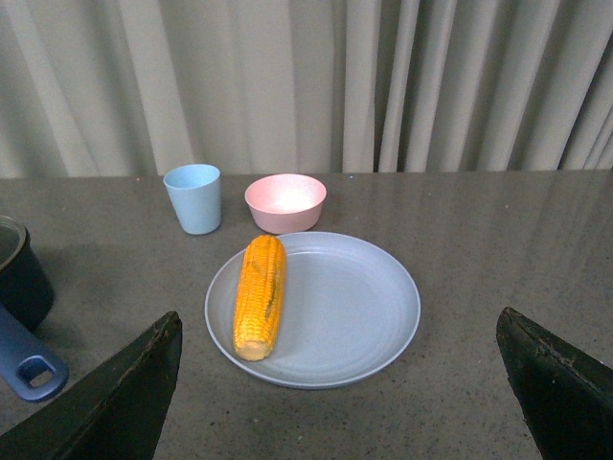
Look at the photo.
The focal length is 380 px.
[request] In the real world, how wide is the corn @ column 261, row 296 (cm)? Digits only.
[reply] 4.6
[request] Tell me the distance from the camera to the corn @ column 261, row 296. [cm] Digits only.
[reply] 37.3
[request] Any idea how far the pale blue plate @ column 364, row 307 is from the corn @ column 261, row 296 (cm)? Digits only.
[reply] 11.7
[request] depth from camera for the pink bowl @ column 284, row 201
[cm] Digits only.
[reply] 60.3
